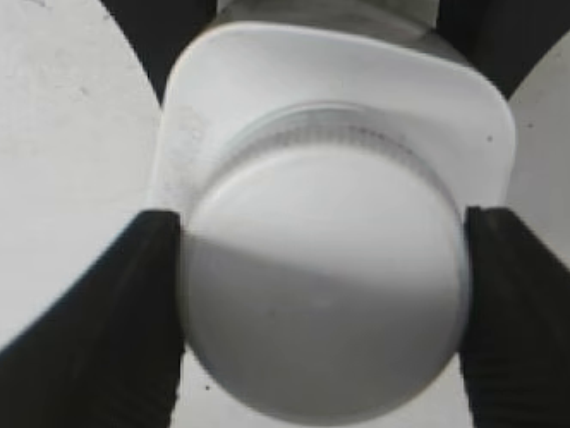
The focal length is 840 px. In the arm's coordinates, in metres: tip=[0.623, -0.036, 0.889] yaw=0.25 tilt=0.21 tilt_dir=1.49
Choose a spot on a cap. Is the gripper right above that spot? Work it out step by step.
Cap: at (325, 294)
Going straight down, the gripper lands at: (325, 276)
Error right in the image ~ -0.001 m
Error up in the image ~ 0.004 m
Image right, in the arm's axes = (cos(yaw), sin(yaw)) = (cos(0.25), sin(0.25)) = (0.969, 0.247)
Image up, in the arm's axes = (-sin(yaw), cos(yaw)) = (-0.247, 0.969)
Move = error right * image right + error up * image up = -0.001 * (0.969, 0.247) + 0.004 * (-0.247, 0.969) = (-0.002, 0.004) m
New position = tip + move = (0.623, -0.036) + (-0.002, 0.004) = (0.621, -0.032) m
Distance to move = sqrt((-0.002)**2 + 0.004**2) = 0.004 m
Lined up (within 0.02 m)? 0.004 < 0.02, so yes
